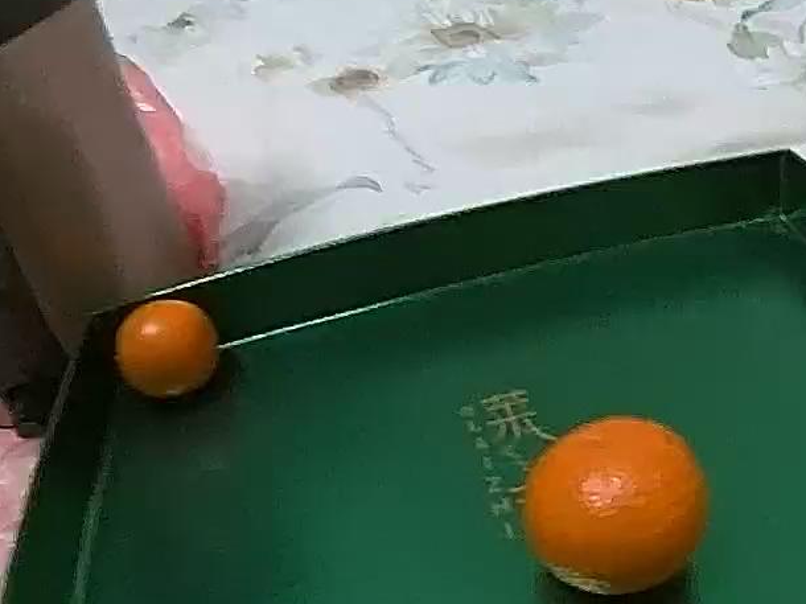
Query: Assess: is the larger orange near (612, 505) narrow enough for a finger spread of 7 cm? Yes or no?
Result: yes
Query: left or right: which way should the larger orange near (612, 505) move to be centred horizontally in the shot?
Result: left
